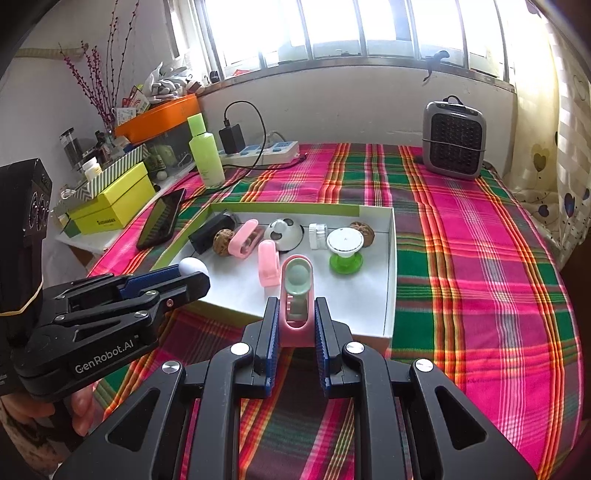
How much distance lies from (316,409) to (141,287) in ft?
0.513

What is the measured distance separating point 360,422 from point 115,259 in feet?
1.441

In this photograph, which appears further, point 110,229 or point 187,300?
point 110,229

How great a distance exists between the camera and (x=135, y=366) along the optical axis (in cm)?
16.9

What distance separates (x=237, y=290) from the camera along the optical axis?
8.87 inches

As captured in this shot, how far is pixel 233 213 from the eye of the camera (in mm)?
289

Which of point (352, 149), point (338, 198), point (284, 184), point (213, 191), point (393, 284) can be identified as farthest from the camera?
point (352, 149)

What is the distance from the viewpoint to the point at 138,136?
1.574 feet

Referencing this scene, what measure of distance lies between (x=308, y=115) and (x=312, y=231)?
46.6cm

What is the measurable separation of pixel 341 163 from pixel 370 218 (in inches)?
8.44

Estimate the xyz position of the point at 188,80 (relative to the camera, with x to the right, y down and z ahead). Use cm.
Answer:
(-30.2, -48.1, 46.8)

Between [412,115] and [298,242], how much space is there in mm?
489

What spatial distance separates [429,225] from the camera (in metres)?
0.244

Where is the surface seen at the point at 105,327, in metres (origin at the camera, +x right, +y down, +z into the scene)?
(-0.086, 0.036, 0.072)

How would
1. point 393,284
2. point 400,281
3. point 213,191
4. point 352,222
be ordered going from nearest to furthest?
point 393,284
point 400,281
point 352,222
point 213,191

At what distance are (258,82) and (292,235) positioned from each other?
0.527 metres

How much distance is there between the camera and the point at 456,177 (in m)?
0.312

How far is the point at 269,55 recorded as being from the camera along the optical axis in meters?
0.470

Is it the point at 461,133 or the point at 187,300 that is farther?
the point at 461,133

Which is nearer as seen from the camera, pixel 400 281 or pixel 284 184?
pixel 400 281

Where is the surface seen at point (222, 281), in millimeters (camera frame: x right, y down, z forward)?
(-78, 36, 237)

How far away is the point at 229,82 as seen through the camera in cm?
52.4

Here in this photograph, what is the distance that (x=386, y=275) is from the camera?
0.204 m
